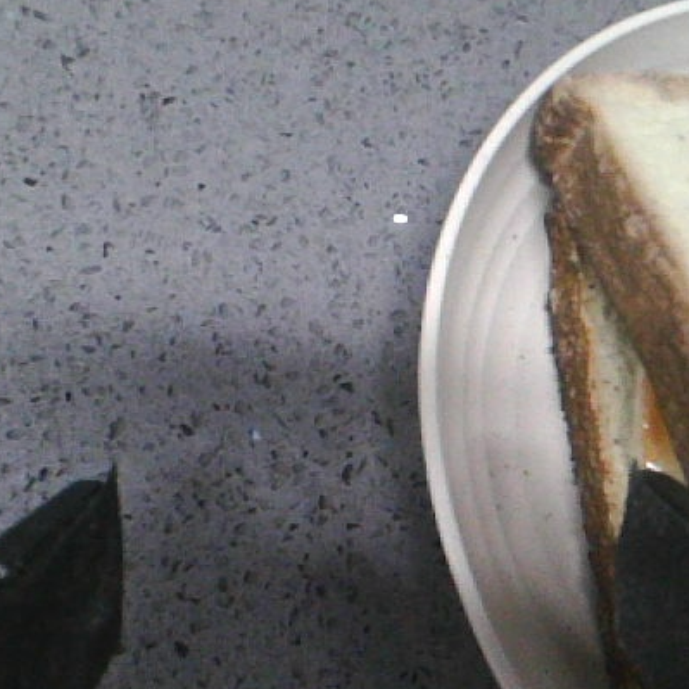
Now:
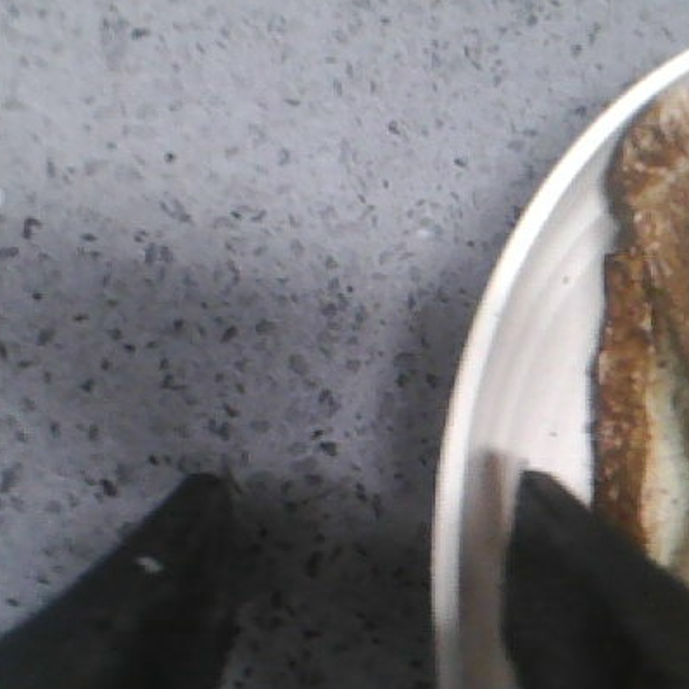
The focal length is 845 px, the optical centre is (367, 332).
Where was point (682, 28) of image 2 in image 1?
[592, 33]
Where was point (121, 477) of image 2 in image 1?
[193, 418]
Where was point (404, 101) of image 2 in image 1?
[373, 121]
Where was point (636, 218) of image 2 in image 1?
[554, 179]
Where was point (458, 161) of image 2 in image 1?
[421, 161]
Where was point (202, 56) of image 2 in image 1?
[215, 110]
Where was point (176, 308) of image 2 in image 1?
[219, 294]
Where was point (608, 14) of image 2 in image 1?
[528, 33]
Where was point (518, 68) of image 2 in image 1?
[460, 84]
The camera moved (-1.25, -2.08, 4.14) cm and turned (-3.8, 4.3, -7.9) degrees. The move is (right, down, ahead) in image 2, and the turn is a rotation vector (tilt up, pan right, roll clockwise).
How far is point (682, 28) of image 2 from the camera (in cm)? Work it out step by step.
In image 1: (592, 33)
Lens distortion: small
With the camera's turn undone = (592, 33) rotated by (3.8, -4.3, 7.9) degrees = (573, 5)
Disparity in x = 573 − 682 = -109 px
Pixels from centre = 573 − 367 = 206 px
Depth = (focal length × move right − pixels from centre × move ahead) / disparity = (845 × (-1.25) − 206 × 4.14) / (-109) = (-1056.25 − 852.84) / (-109) = -1909.09 / (-109) = 17.5 cm
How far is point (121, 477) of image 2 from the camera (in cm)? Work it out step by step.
In image 1: (193, 418)
Lens distortion: small
With the camera's turn undone = (193, 418) rotated by (3.8, -4.3, 7.9) degrees = (120, 333)
Disparity in y = 333 − 477 = -144 px
Pixels from centre = 333 − 332 = 1 px
Depth = (focal length × move down − pixels from centre × move ahead) / disparity = (845 × (-2.08) − 1 × 4.14) / (-144) = (-1757.6 − 4.14) / (-144) = -1761.74 / (-144) = 12.2 cm
